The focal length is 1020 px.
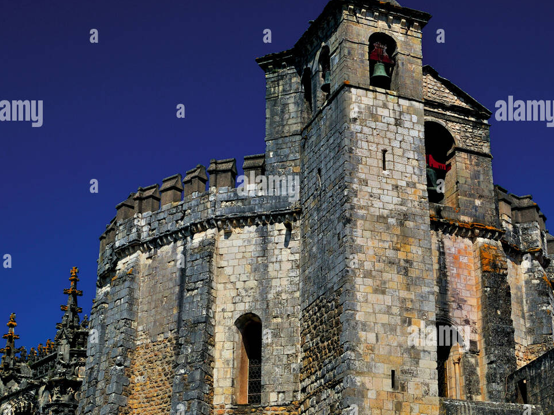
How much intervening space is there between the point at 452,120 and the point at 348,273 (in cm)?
738

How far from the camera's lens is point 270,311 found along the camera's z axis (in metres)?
26.2

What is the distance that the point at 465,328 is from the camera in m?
26.0

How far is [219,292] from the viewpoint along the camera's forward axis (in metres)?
27.0

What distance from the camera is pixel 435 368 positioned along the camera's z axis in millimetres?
23088

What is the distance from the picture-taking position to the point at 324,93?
26641 millimetres

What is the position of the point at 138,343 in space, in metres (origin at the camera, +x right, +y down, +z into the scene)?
(-3.85, 3.78, 28.26)

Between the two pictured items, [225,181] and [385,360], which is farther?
[225,181]

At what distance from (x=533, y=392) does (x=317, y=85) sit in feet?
31.1

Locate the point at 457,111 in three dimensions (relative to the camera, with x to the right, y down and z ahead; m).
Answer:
(5.06, -2.70, 28.52)

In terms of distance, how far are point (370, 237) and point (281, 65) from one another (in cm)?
729

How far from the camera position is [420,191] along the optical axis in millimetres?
24722

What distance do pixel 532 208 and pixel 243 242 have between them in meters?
8.73

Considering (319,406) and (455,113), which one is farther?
(455,113)

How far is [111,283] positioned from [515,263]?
11.7m

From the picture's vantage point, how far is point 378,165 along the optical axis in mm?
24576

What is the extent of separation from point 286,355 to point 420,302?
4033 mm

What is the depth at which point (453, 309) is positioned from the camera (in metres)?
26.0

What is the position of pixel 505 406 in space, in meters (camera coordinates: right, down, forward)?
(5.37, 4.67, 23.88)

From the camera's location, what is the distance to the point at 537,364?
79.4 ft
